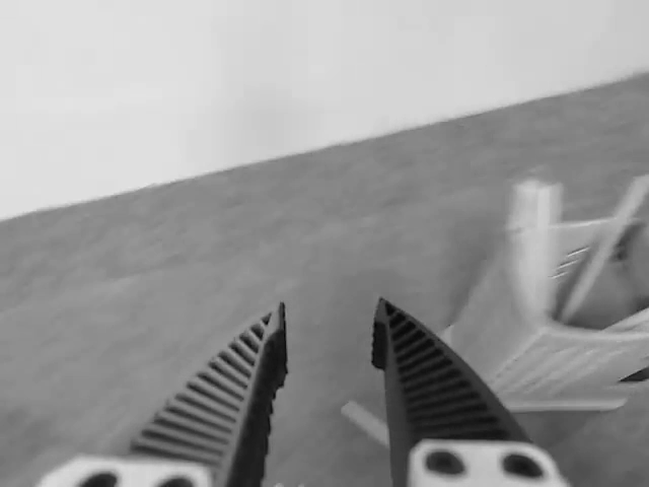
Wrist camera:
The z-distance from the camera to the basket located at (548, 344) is 255 mm.
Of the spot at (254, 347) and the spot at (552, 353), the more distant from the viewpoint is the spot at (552, 353).
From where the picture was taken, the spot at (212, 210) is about 461 mm away.
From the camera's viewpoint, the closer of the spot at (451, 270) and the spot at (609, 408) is the spot at (609, 408).
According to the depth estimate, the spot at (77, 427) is 346 mm from the camera.
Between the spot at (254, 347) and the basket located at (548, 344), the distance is 205 mm.
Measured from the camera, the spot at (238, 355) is 105 mm away.
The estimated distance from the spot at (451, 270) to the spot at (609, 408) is 163 mm.
